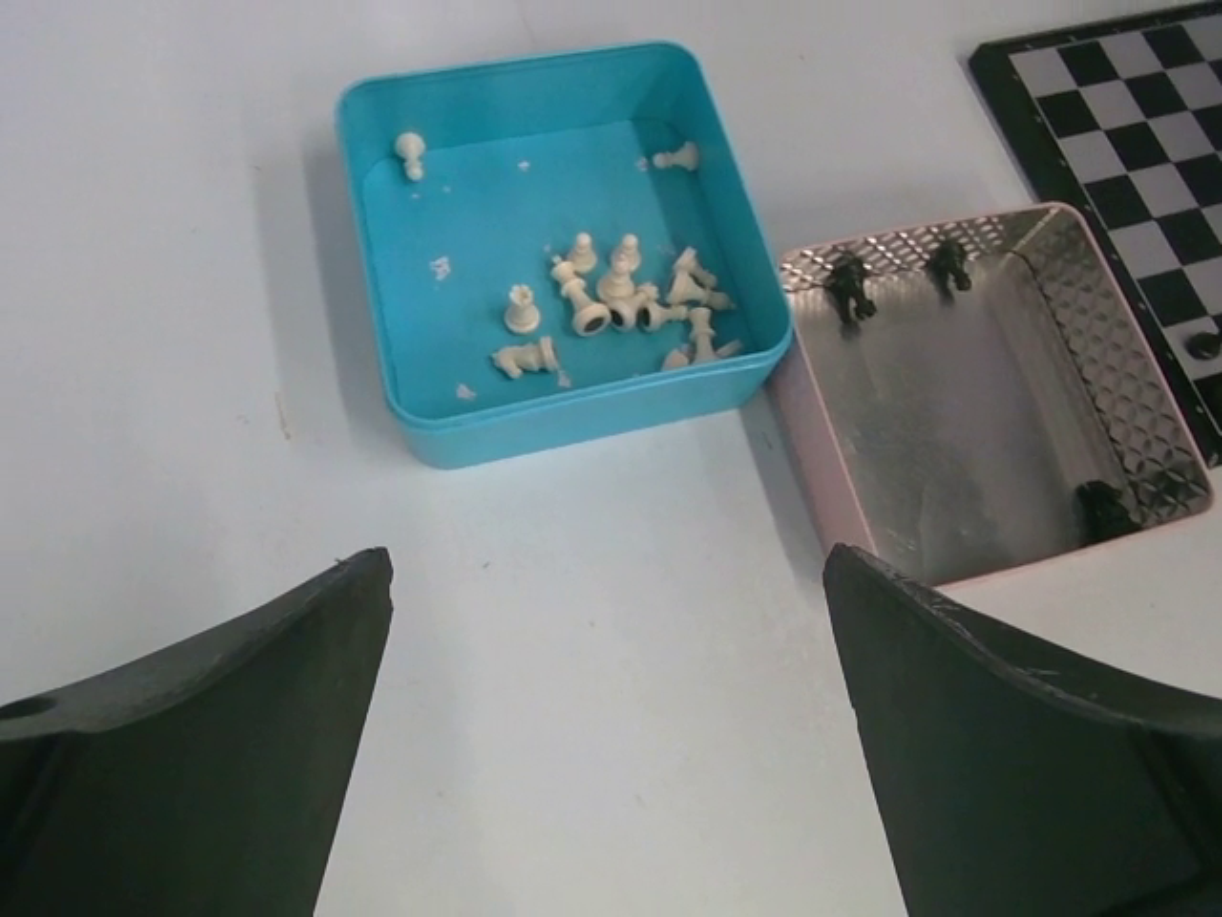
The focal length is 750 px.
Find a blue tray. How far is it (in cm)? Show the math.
Location: (541, 142)
Endpoints: (534, 58), (601, 434)
Apparent size = √((601 - 534)² + (434 - 58)²) = 382 px
Physical size ≈ 19.5 cm
Distance = focal length × physical size / apparent size = 750 × 19.5 / 382 = 38.3 cm
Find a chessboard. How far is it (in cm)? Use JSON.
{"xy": [1104, 109], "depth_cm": 44.4}
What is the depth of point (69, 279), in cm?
36.7
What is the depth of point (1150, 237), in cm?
41.8
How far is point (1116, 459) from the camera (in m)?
0.382
